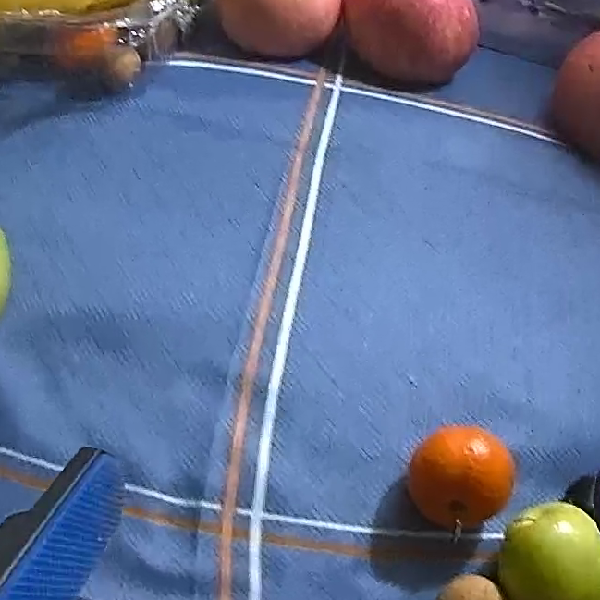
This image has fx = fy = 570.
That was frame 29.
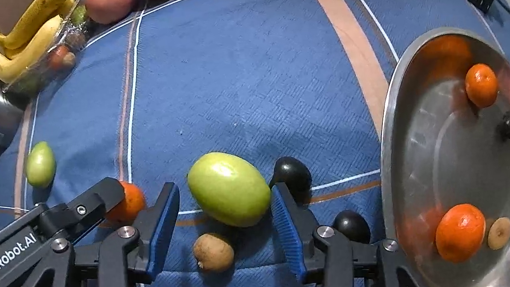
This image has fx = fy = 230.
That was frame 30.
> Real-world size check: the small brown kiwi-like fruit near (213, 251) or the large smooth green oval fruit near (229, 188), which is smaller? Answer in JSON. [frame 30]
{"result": "small brown kiwi-like fruit"}
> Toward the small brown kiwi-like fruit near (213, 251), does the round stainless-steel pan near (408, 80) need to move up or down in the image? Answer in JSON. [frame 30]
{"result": "down"}
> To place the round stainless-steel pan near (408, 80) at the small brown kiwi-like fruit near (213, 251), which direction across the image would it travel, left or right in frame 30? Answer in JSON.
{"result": "left"}
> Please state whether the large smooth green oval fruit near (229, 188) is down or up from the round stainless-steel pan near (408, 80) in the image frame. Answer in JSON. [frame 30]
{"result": "down"}
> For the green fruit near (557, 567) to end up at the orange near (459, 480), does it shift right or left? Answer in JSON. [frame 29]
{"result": "left"}
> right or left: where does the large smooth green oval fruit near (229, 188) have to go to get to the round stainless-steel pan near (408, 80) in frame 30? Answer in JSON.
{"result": "right"}
